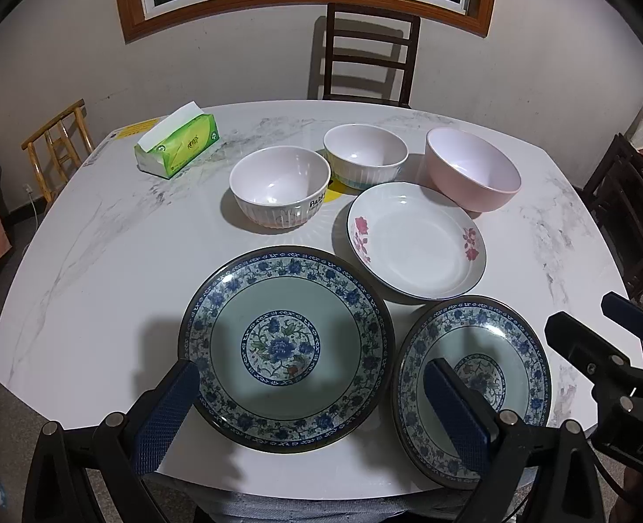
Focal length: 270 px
By my estimate, the surface at column 159, row 371 is twenty-two centimetres from the camera.
The surface at column 245, row 92 appears at a camera distance of ninety-eight centimetres.
The surface at column 409, row 123 sits fifty-two centimetres from the camera.
The distance from the camera to the surface at column 388, row 76 comes out to ninety-six centimetres.
Ranking the surface at column 484, row 316 and the surface at column 260, row 466 by depth, the farther comes out as the surface at column 484, row 316.
